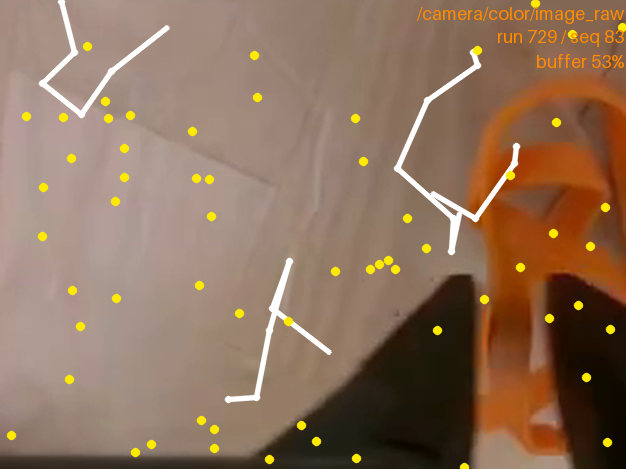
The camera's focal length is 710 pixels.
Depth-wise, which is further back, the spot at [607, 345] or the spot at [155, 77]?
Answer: The spot at [155, 77].
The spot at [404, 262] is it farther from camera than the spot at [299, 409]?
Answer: No.
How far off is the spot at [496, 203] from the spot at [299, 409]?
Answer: 2.6 in.
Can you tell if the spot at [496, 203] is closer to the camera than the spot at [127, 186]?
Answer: Yes.
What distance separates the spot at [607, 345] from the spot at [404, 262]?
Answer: 1.9 in.
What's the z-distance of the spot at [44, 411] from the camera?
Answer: 6.6 in.
